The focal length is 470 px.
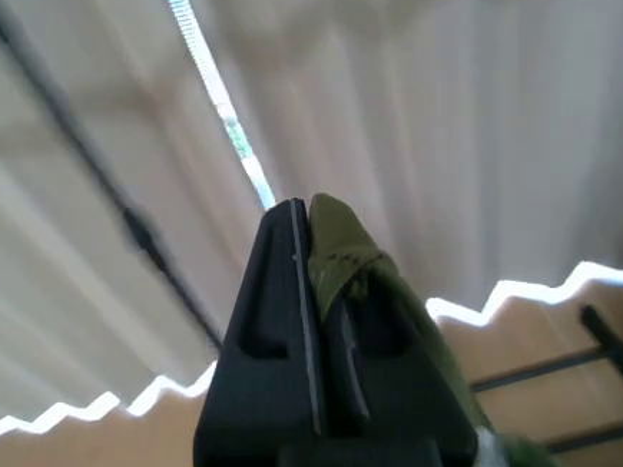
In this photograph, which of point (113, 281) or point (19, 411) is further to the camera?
point (19, 411)

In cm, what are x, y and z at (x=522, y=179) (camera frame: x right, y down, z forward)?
(40.4, -10.5, 95.1)

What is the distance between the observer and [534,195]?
3.227 feet

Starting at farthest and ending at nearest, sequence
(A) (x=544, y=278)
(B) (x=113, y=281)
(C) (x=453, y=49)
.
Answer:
(A) (x=544, y=278) > (B) (x=113, y=281) > (C) (x=453, y=49)

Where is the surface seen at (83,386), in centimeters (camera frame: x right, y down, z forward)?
(-61.9, 41.3, 120.1)

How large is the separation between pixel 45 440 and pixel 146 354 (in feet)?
1.486

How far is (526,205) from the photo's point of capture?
1.001 meters

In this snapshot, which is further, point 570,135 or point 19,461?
point 19,461

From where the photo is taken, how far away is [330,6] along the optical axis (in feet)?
2.163

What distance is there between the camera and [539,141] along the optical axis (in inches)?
35.15

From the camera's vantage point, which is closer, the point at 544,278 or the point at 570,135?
the point at 570,135

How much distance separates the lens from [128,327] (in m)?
1.074

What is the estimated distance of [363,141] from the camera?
819 mm

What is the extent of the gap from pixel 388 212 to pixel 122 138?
516 millimetres

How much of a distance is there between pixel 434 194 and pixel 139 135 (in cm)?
56.3

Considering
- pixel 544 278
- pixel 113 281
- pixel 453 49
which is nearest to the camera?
pixel 453 49

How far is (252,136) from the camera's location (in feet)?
2.513

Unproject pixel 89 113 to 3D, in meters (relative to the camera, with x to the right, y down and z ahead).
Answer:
(-0.339, -0.182, 0.678)

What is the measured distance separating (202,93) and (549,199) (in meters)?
0.722

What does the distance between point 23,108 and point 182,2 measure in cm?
30.1

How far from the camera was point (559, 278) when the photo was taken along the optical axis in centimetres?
117.9

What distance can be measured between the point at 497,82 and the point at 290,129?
0.350 metres

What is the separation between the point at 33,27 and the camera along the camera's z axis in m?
0.587
